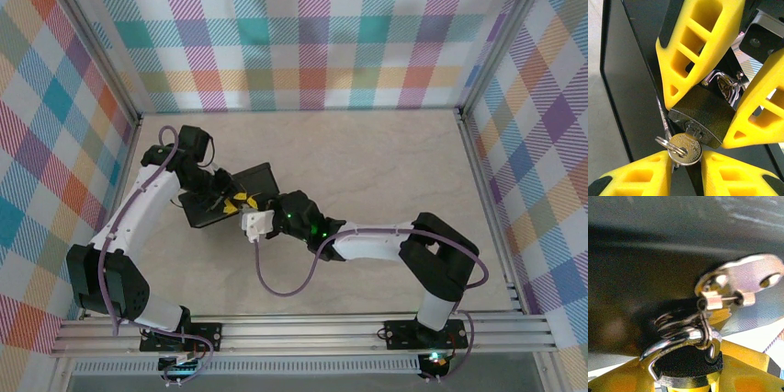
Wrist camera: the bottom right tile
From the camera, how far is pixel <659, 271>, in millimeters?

Roughly 43 mm.

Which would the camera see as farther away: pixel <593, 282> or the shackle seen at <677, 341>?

Looks like the shackle seen at <677, 341>.

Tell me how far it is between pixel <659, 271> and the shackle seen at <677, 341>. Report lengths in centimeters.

About 2.7 cm, straight-line.

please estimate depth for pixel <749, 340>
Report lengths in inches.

Around 23.8 in.

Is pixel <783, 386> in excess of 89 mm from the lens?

No

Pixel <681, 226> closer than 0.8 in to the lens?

No

